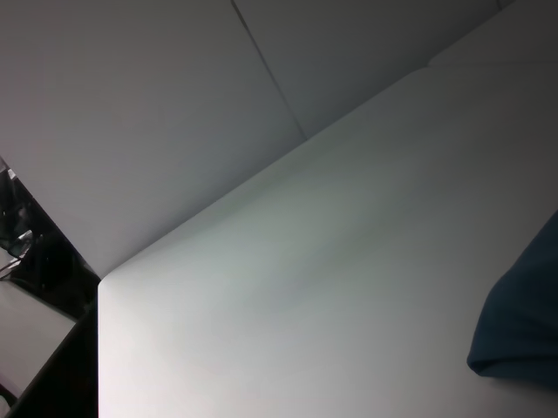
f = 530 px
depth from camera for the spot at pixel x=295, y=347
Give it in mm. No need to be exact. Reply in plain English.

Somewhere near 408 mm.

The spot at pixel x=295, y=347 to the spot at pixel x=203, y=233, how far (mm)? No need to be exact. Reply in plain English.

My estimate is 366 mm.

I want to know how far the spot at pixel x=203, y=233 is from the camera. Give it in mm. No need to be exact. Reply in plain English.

It's roughly 744 mm from the lens.

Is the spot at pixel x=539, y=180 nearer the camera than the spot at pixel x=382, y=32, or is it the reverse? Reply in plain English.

The nearer one is the spot at pixel x=539, y=180.

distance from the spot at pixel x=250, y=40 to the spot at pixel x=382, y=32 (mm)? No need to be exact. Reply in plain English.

I'd say 233 mm.

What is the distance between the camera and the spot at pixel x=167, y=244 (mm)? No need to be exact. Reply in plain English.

Roughly 782 mm from the viewpoint.

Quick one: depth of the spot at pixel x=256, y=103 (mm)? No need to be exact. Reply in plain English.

Roughly 882 mm.

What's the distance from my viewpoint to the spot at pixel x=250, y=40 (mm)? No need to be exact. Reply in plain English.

The depth is 854 mm.

